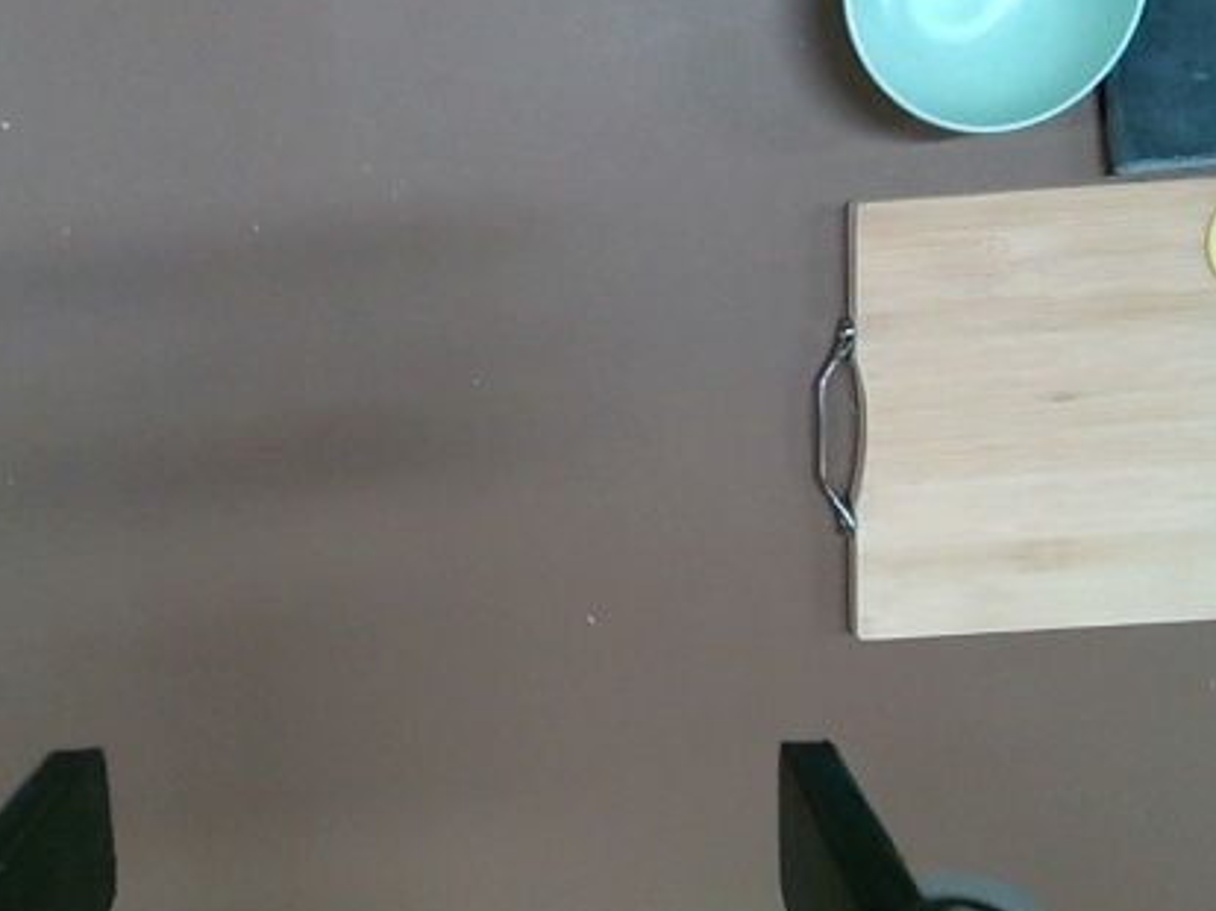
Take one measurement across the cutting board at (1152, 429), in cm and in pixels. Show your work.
Real size ≈ 23.4 cm
Endpoints: (1144, 184), (1160, 621)
Size in pixels = √((1160 − 1144)² + (621 − 184)²) = 437 px
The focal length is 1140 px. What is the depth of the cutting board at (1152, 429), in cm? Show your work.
Depth = focal length × real size / size in pixels = 1140 × 23.4 / 437 = 61.0 cm
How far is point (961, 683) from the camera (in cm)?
62.4
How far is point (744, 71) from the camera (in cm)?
55.4
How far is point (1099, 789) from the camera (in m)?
0.636
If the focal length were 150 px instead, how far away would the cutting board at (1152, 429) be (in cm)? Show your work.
Depth = focal length × real size / size in pixels = 150 × 23.4 / 437 = 8.0 cm
